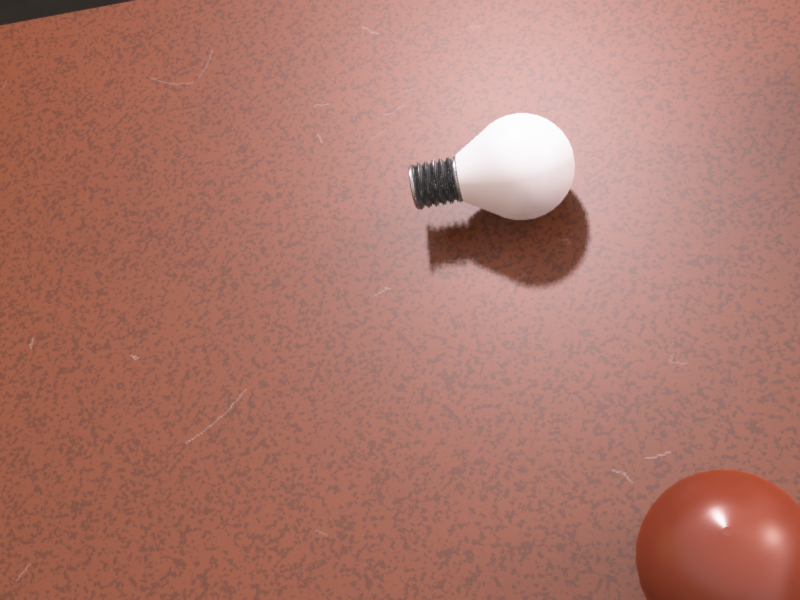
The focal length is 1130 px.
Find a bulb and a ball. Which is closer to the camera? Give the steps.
Bulb: at (502, 170), depth ≈ 31.1 cm
Ball: at (720, 540), depth ≈ 23.5 cm
Comparison: 23.5 < 31.1
Closer: ball
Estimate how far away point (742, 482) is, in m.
0.24
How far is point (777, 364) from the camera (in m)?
0.29
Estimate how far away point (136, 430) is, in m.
0.33
